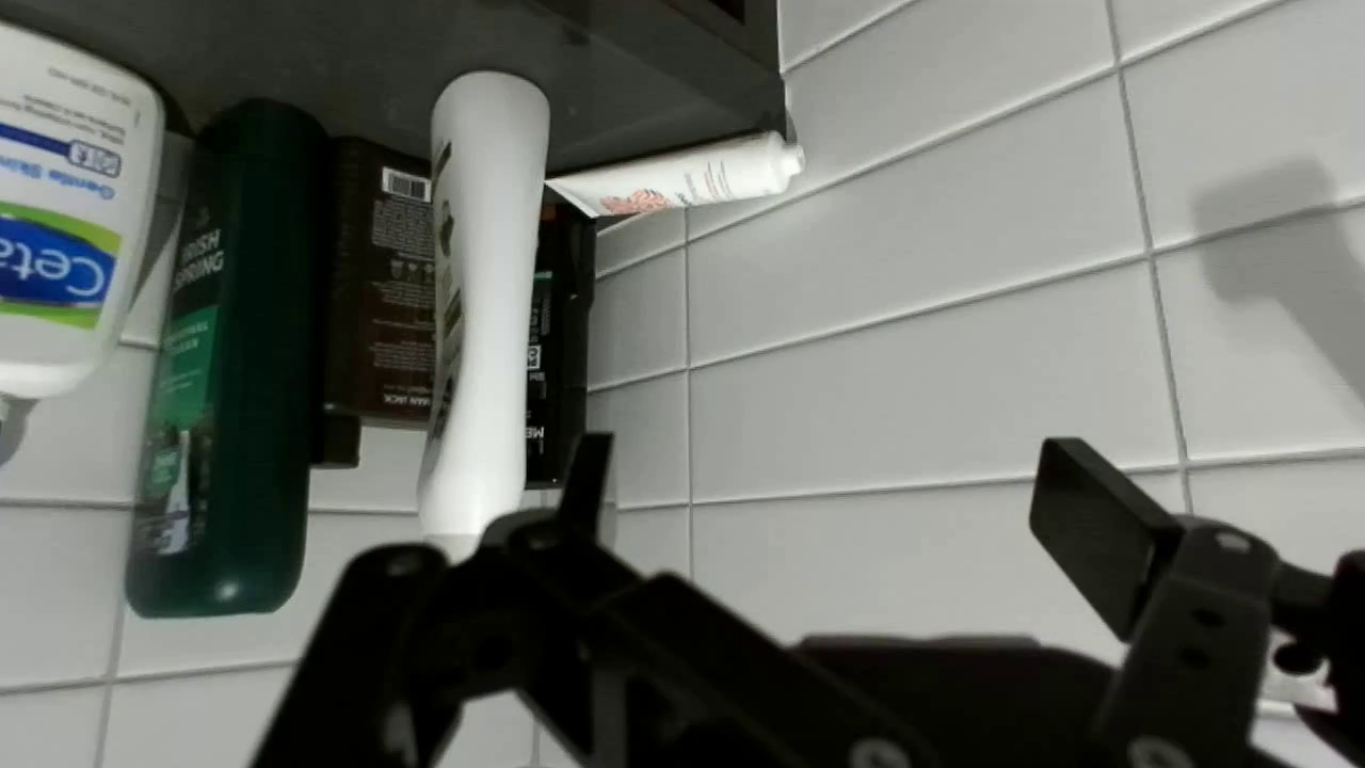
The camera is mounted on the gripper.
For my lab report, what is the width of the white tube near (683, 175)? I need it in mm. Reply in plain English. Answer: The real width of the white tube near (683, 175) is roughly 26 mm.
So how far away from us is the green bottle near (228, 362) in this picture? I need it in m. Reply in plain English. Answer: Looking through the camera, the green bottle near (228, 362) is about 0.321 m away.
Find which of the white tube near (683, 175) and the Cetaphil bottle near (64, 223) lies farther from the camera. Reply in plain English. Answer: Looking at the white tube near (683, 175) and the Cetaphil bottle near (64, 223), the one further back is the white tube.
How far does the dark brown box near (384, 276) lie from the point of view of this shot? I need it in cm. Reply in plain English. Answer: The z-distance from the camera to the dark brown box near (384, 276) is 38.4 cm.
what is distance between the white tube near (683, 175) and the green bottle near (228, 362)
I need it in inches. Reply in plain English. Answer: The real-world distance between the white tube near (683, 175) and the green bottle near (228, 362) is approximately 8.6 in.
